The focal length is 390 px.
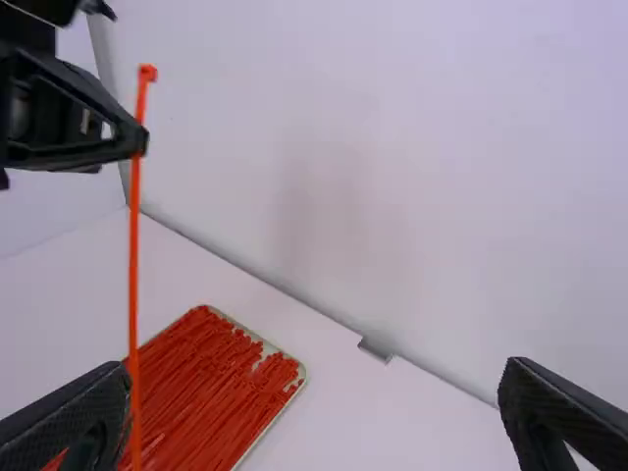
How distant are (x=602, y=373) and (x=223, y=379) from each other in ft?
1.827

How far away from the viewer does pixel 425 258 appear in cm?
61.3

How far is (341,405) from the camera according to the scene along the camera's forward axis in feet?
2.010

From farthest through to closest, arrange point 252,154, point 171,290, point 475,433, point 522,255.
1. point 171,290
2. point 252,154
3. point 475,433
4. point 522,255

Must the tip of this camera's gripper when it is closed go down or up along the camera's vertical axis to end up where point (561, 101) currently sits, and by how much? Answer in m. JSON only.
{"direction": "up", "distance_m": 0.190}

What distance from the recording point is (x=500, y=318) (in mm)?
583

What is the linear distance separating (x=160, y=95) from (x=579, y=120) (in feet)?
2.437

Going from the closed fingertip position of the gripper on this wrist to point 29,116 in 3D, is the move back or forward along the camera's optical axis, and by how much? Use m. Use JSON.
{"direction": "forward", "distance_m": 0.114}

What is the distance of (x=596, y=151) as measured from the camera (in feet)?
1.413

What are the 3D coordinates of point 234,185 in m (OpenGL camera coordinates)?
(-0.167, 0.111, -0.791)

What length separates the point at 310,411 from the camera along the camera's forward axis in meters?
0.599

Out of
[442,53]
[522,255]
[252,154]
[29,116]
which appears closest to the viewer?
[29,116]

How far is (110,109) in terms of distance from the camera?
20.4 centimetres

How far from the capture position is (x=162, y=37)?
2.376 ft

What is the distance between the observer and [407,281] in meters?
0.650

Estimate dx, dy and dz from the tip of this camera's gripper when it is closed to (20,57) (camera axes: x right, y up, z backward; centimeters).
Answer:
(-15.5, 13.0, -10.4)

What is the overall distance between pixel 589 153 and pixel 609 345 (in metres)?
0.266

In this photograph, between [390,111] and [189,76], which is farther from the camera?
[189,76]

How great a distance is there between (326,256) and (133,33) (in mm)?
589

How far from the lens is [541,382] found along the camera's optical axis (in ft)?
0.257

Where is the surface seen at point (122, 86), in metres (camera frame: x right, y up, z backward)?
(-0.434, 0.344, -0.857)

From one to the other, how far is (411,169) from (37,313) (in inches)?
27.46

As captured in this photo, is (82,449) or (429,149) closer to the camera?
(82,449)

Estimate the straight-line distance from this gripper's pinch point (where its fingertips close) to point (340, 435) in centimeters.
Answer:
54.4

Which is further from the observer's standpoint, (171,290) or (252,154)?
(171,290)

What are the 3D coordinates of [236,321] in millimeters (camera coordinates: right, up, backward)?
(-149, -154, -731)

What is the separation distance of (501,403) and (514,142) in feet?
1.495
